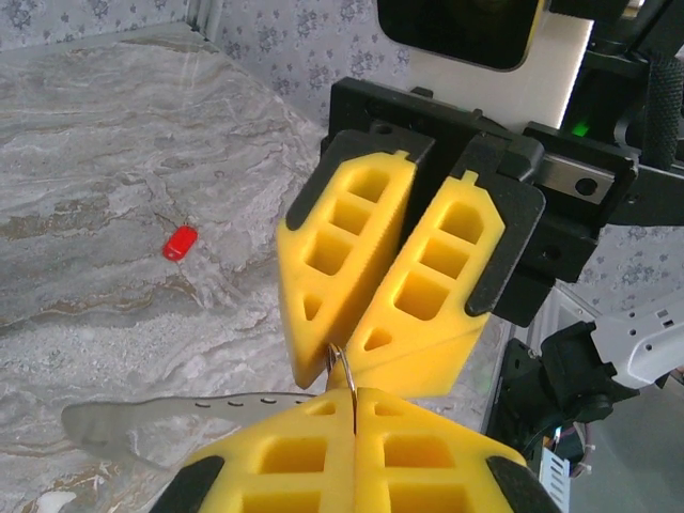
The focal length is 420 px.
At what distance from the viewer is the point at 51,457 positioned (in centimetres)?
29.6

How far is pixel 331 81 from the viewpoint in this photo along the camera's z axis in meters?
0.744

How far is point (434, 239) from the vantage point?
0.104 metres

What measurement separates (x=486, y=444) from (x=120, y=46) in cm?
72.3

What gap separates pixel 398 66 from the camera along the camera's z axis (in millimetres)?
681

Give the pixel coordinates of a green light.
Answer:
(584, 127)

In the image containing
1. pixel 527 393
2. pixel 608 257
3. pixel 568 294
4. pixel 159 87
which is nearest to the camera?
pixel 527 393

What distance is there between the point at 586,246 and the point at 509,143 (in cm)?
4.3

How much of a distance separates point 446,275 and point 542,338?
60.9 cm

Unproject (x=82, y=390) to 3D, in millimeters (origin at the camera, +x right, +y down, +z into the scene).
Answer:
(-209, 106, 329)

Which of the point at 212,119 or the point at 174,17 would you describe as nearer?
the point at 212,119

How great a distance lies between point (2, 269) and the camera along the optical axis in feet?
1.163

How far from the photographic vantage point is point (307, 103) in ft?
2.576

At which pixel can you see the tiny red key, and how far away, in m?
(179, 243), 0.441 m

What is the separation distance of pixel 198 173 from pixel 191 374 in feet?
0.853

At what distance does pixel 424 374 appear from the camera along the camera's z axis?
101 mm

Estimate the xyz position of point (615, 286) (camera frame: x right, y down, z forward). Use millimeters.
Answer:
(457, 51, 709)

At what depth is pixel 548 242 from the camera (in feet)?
0.448

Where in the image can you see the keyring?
[339,367]

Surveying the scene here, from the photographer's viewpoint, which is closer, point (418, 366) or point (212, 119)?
point (418, 366)
